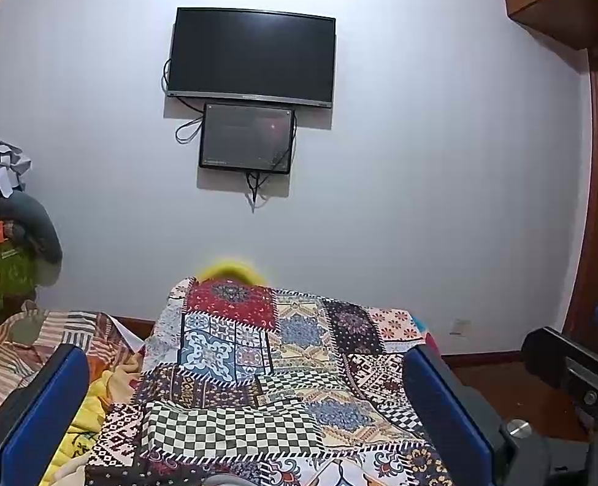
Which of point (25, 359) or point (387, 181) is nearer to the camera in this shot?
point (25, 359)

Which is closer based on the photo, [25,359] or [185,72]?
[25,359]

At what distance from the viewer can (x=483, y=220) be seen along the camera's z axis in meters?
1.865

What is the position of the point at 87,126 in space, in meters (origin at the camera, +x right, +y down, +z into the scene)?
(-0.979, -0.558, 1.511)

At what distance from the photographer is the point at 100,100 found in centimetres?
149.9

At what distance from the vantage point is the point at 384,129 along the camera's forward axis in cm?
170.5

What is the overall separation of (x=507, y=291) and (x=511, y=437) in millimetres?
2260

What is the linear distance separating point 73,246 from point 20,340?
0.797 metres

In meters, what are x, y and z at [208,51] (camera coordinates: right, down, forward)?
(-0.374, -0.847, 1.476)

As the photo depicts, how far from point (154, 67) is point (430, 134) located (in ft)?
4.443

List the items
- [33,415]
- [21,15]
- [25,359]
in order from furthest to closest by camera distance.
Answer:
[21,15] → [25,359] → [33,415]

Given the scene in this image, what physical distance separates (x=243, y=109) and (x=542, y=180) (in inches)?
68.42

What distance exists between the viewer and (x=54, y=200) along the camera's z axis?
1.546 metres

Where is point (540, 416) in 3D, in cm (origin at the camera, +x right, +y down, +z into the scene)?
(129.2, 87.9, 151.4)

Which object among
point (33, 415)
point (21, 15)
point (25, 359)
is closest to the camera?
point (33, 415)

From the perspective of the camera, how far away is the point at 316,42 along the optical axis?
1.527 metres

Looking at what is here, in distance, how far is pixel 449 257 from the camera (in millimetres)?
1877

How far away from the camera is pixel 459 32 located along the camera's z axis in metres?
1.663

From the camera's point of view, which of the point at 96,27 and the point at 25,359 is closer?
the point at 25,359

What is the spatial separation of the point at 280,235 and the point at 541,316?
1793mm

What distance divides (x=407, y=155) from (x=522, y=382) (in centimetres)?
149.1

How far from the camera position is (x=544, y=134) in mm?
1834

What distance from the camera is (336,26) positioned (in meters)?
1.527
